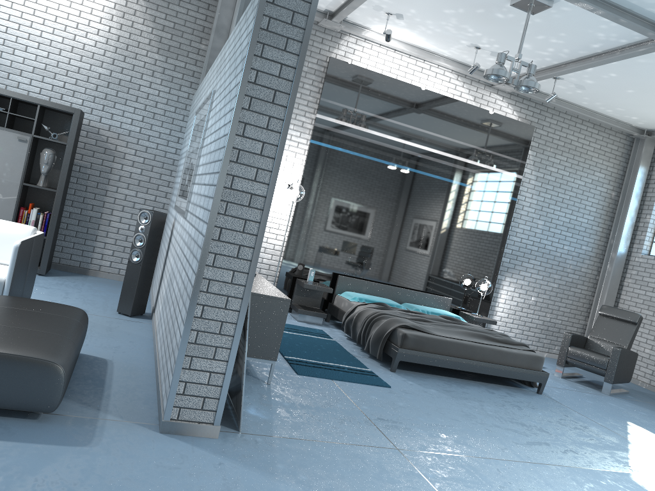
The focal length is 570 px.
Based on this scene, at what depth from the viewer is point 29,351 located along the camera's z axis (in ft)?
9.36

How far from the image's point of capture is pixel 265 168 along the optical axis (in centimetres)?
309

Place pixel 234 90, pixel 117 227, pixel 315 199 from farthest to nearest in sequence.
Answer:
pixel 315 199 → pixel 117 227 → pixel 234 90

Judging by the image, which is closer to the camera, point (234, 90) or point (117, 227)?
point (234, 90)

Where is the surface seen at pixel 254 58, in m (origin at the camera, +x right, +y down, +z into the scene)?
(-0.39, -0.99, 3.01)

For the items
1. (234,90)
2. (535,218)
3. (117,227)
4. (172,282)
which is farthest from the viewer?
(535,218)

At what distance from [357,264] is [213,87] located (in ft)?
13.1

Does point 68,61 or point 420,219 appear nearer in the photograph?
point 68,61

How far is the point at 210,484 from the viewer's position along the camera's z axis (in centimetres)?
264

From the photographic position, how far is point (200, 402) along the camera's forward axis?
3.12m

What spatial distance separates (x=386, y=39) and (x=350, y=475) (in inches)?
217

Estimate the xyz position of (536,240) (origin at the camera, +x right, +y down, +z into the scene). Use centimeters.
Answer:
(335, -8, 910)

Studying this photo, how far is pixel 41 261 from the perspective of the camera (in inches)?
250

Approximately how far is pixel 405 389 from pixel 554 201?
5.30 metres

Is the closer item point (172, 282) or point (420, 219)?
point (172, 282)

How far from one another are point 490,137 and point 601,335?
10.6ft

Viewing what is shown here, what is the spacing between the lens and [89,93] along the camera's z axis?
6.87 meters

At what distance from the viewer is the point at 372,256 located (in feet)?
26.5

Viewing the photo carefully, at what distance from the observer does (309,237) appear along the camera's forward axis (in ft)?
25.5

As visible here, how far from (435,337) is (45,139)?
15.6 ft

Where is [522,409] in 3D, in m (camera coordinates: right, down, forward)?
(1.88, 1.59, 5.48)

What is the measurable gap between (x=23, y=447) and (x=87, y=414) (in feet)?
1.68

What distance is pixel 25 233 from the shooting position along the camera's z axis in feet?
15.7
